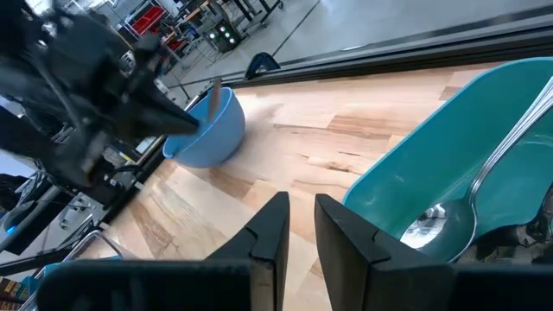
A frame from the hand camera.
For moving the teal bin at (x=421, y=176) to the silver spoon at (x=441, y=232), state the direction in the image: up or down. down
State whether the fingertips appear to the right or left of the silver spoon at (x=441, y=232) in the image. left
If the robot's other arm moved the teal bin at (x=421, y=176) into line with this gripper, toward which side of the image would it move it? left
